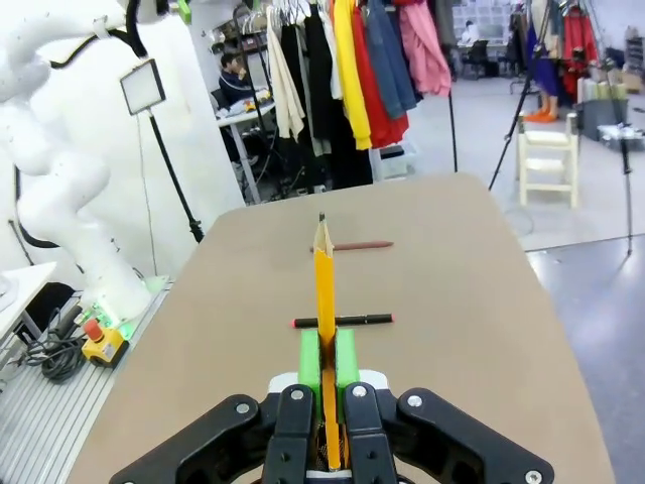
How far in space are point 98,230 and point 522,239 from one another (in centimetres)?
212.9

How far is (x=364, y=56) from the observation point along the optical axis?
1.529 m

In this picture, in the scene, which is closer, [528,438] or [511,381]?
[528,438]

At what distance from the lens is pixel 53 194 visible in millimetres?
599

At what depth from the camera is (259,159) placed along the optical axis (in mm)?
3558

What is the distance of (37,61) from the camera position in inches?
23.36

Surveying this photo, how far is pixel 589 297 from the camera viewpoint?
4.842 ft

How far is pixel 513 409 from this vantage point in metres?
0.301

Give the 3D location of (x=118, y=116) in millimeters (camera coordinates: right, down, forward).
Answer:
(-937, -615, 1418)

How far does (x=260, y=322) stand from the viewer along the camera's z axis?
0.505 meters

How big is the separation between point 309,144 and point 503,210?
1403 millimetres

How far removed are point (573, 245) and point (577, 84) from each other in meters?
2.502

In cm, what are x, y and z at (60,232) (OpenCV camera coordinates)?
(-55.0, -3.8, 62.9)

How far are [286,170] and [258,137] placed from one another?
25.40 inches

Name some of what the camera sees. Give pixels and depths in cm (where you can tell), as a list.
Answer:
- brownish-pink pen (353, 245): 60.7 cm
- orange pen (323, 292)

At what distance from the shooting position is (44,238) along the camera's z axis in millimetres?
615

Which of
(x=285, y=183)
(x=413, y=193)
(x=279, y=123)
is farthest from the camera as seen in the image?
(x=285, y=183)

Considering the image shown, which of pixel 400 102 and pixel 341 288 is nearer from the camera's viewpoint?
pixel 341 288
